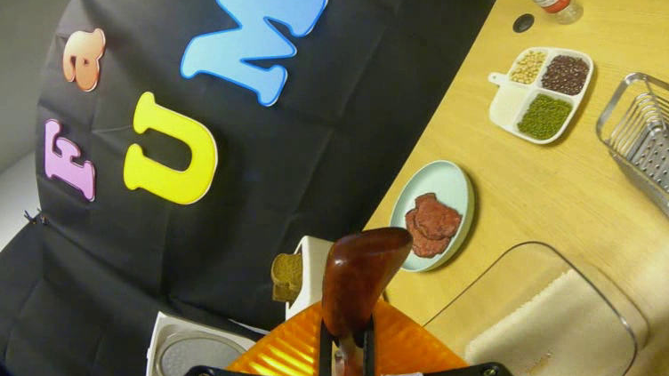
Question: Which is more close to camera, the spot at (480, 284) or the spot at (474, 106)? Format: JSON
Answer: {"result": "spot at (480, 284)"}

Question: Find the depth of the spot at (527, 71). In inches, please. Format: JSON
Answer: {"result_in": 12.8}

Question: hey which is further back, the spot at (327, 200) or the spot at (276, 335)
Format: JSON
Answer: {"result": "spot at (327, 200)"}

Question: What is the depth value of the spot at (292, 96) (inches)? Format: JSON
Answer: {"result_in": 26.8}

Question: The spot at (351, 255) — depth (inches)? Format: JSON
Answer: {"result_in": 3.6}

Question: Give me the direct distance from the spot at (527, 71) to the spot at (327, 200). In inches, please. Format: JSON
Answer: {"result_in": 24.5}

